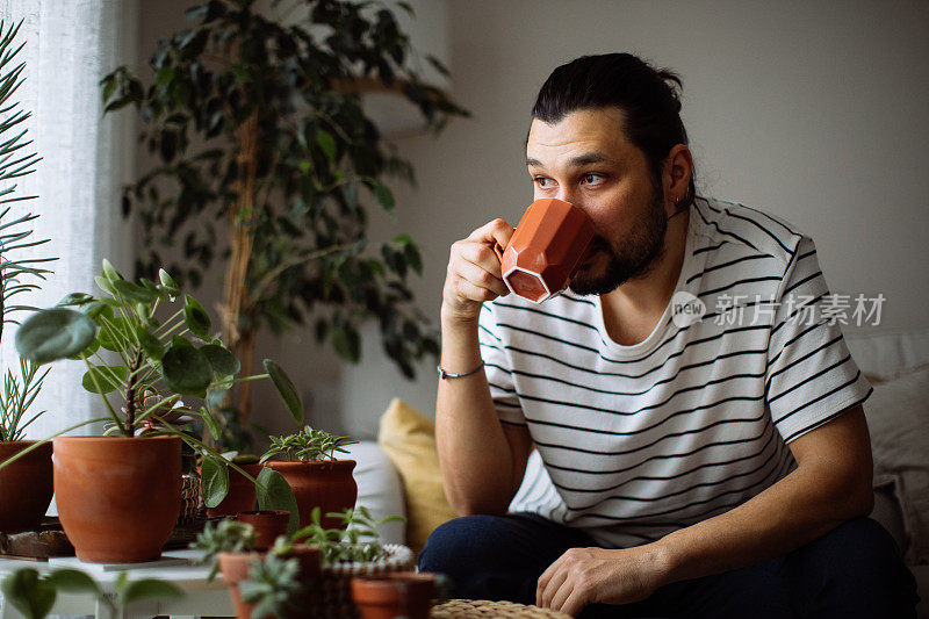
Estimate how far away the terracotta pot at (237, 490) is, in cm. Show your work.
Opposite edges: (207, 508), (255, 508)
Actual size ≈ 5.2 cm
Size in pixels = 255 - 207 = 48 px
Focal length ≈ 790 px
Distance from the camera = focal length × actual size / size in pixels = 790 × 5.2 / 48 = 85.6 cm
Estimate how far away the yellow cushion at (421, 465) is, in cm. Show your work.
Opposite edges: (394, 398), (433, 531)
Actual size ≈ 31.4 cm
Size in pixels = √((433 - 394)² + (531 - 398)²) = 139 px
Distance from the camera = focal length × actual size / size in pixels = 790 × 31.4 / 139 = 178.5 cm
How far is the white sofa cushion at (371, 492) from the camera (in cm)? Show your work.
Opposite edges: (365, 441), (391, 543)
Actual size ≈ 22.8 cm
Size in pixels = √((391 - 365)² + (543 - 441)²) = 105 px
Distance from the camera = focal length × actual size / size in pixels = 790 × 22.8 / 105 = 171.5 cm
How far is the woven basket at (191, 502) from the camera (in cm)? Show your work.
Opposite edges: (194, 475), (190, 521)
Actual size ≈ 5.0 cm
Size in pixels = √((194 - 190)² + (521 - 475)²) = 46 px
Distance from the camera = focal length × actual size / size in pixels = 790 × 5.0 / 46 = 85.9 cm
